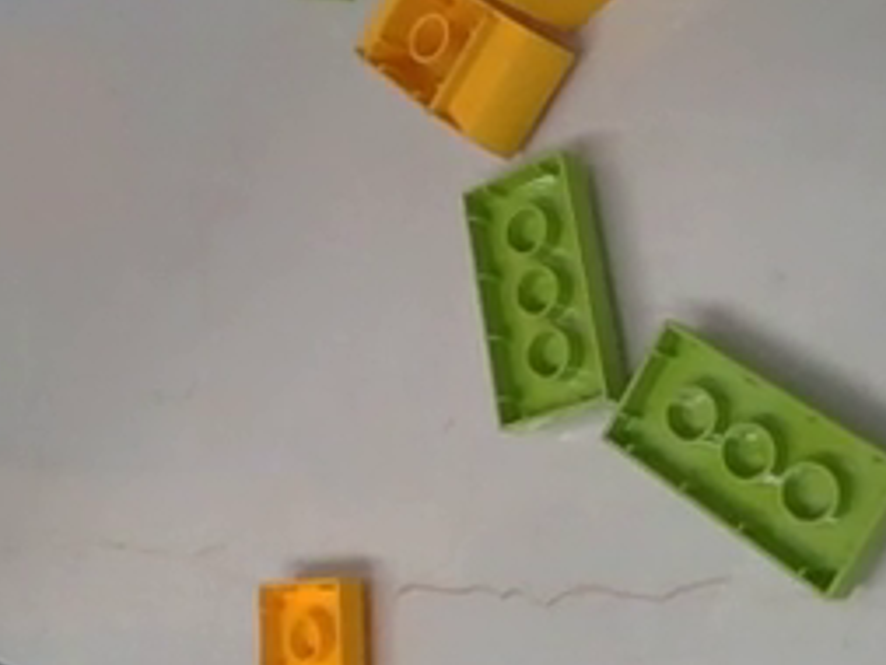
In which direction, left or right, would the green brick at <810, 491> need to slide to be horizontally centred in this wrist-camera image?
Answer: Left.
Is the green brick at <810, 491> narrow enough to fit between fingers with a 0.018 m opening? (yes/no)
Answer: No.
